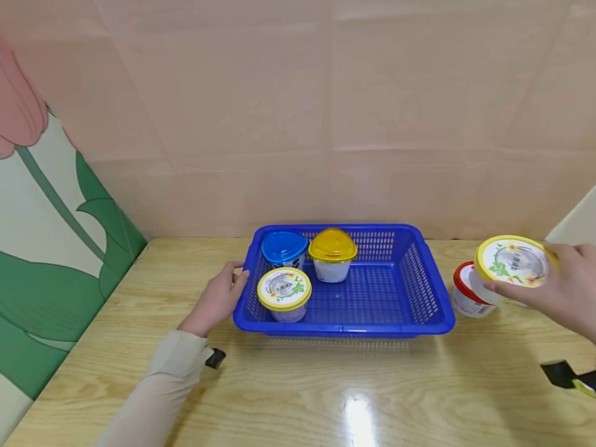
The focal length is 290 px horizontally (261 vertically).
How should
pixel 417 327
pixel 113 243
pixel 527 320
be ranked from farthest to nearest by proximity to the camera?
pixel 113 243 > pixel 527 320 > pixel 417 327

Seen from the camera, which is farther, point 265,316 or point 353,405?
point 265,316

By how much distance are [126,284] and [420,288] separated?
637 millimetres

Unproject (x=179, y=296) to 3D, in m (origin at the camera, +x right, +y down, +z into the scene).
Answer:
(-0.258, 0.177, 0.648)

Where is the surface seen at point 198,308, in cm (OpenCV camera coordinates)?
(-15.2, 14.4, 45.1)

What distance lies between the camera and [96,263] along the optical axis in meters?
0.62

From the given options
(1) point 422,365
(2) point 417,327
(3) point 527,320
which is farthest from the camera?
(3) point 527,320

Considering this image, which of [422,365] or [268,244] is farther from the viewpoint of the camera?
[268,244]

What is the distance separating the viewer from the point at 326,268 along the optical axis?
0.61 m

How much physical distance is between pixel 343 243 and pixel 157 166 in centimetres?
41.9

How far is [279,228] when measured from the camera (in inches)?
24.52

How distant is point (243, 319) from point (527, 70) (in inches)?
23.93

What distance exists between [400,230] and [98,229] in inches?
25.07

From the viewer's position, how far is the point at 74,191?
57.1 centimetres

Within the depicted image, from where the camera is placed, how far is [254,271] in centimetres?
56.0

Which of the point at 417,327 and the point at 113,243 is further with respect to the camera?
the point at 113,243

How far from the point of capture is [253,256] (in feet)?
1.91

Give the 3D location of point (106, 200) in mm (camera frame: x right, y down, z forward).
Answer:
(-420, -57, 653)

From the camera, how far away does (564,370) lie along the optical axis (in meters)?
0.33

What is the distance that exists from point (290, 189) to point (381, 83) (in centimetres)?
28.5

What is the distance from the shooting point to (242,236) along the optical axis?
0.79 m

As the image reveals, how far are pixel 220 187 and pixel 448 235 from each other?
56.1 centimetres

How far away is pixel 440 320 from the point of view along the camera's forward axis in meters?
0.45
